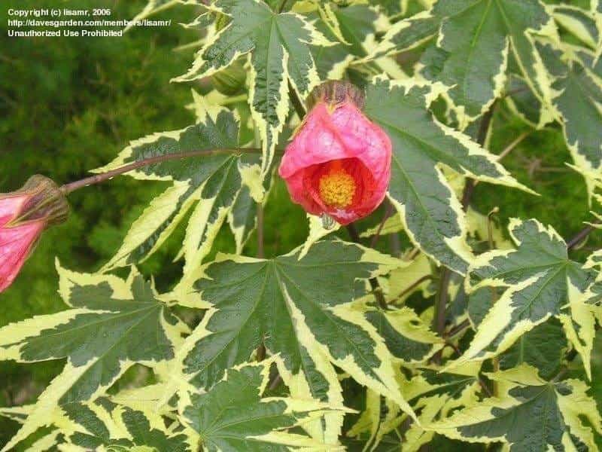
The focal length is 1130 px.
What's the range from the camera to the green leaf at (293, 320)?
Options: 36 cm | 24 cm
36 cm
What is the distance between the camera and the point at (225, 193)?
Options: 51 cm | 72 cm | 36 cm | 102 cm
36 cm
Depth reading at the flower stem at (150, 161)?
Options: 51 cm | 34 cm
34 cm
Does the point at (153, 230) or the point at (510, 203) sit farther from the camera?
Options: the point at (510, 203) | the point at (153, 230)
the point at (510, 203)
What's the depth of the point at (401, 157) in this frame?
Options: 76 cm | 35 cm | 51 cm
35 cm
